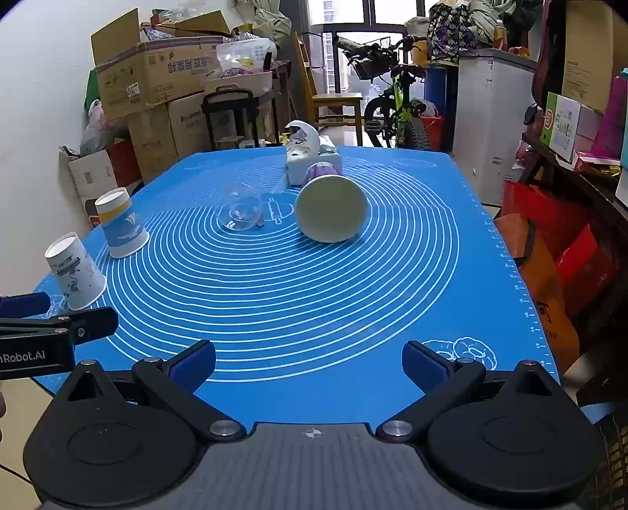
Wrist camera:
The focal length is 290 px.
Q: depth of the tissue box located at [299, 158]
(Unit: inches)
A: 17.5 inches
Q: depth of the purple-and-white canister located at [330, 206]
(Unit: inches)
A: 12.4 inches
Q: Looking at the picture, what's the actual width of the purple-and-white canister located at [330, 206] in inches?
A: 3.1 inches
